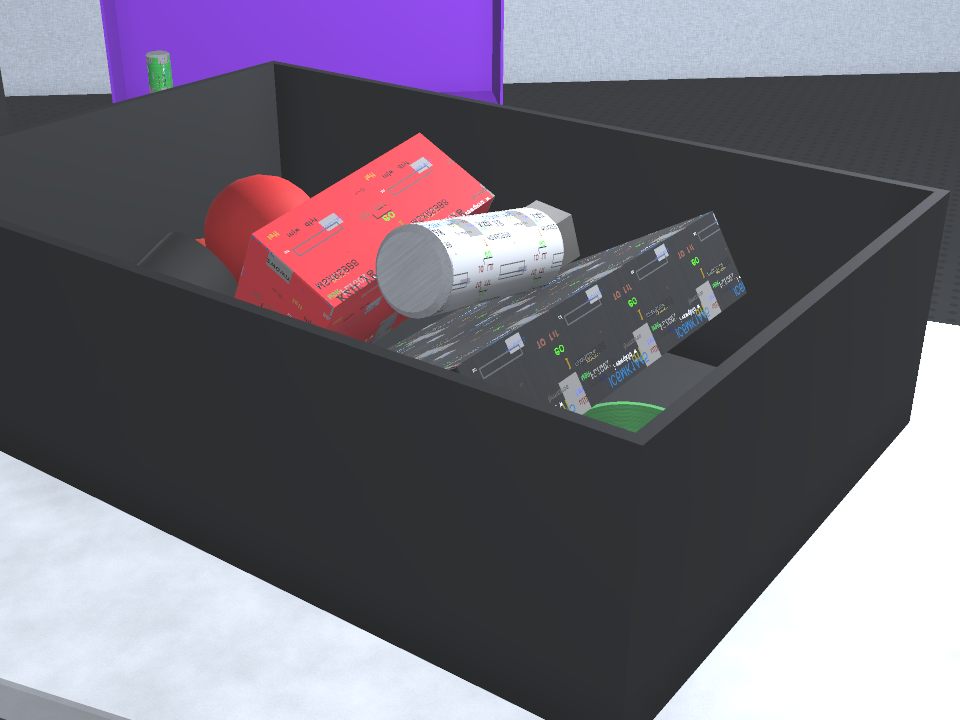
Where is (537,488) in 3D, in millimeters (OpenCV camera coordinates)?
(26, 57, 565)

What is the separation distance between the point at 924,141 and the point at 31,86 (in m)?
2.81

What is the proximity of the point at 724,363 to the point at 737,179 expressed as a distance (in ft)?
1.09

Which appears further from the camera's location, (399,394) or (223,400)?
(223,400)

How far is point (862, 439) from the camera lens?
0.80m

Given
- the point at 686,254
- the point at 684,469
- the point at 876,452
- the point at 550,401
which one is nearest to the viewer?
the point at 684,469

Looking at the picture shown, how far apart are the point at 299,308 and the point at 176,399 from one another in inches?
3.64

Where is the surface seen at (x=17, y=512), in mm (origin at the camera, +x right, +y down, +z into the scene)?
(-287, 95, 785)

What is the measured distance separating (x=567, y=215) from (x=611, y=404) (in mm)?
181

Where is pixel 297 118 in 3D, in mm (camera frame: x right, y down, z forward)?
(-162, -215, 1123)

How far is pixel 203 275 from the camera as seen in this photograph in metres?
0.86

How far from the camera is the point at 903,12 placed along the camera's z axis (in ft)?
14.27

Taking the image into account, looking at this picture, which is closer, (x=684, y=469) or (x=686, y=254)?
(x=684, y=469)

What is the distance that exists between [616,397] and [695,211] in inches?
5.79

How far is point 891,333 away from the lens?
0.79 meters

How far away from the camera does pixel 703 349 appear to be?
0.96 metres

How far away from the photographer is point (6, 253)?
75.5 centimetres

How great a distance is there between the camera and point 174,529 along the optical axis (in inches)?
29.75

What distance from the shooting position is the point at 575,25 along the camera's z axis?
4242 millimetres

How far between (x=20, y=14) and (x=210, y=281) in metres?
3.56

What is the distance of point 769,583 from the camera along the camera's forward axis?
2.352ft

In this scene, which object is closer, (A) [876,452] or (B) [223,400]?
(B) [223,400]

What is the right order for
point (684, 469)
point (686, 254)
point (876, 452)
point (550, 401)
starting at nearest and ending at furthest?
point (684, 469), point (550, 401), point (686, 254), point (876, 452)
